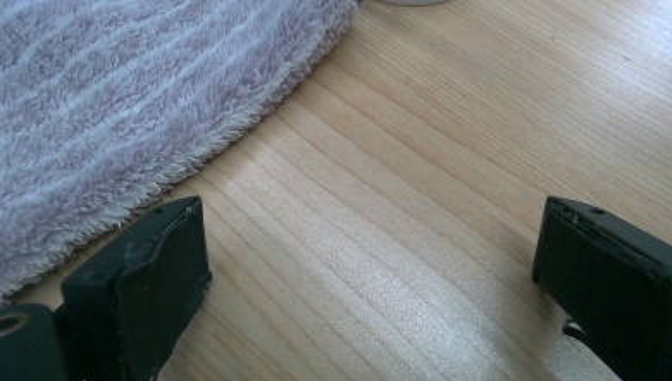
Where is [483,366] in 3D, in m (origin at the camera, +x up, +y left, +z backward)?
(-0.043, -0.036, -0.090)

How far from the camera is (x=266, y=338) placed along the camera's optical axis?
0.093 m

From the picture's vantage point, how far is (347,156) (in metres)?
0.118

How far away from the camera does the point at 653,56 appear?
0.136 meters

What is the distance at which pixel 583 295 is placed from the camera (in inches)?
2.85

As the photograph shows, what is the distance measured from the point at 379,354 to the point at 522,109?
0.092 metres

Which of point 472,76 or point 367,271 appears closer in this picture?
point 367,271

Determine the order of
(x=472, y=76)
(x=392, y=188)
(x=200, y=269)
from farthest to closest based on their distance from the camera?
(x=472, y=76), (x=392, y=188), (x=200, y=269)

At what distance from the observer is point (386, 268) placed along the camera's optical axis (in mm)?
101

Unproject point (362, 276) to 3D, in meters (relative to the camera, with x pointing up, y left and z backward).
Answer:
(-0.023, -0.007, -0.100)

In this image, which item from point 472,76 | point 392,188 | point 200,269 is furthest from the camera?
point 472,76

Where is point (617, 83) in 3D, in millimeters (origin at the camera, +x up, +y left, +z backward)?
(38, -99, -131)

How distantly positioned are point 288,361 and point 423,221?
52 mm

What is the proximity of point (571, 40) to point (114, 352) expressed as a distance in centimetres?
17.0

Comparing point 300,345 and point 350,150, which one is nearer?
point 300,345

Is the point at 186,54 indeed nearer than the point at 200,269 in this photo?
No

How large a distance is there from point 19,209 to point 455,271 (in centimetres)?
11.7

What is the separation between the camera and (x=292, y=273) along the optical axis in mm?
101

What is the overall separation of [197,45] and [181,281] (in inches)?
3.26

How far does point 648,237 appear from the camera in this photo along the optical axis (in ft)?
0.221

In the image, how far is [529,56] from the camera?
0.450ft

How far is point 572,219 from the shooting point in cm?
7.5
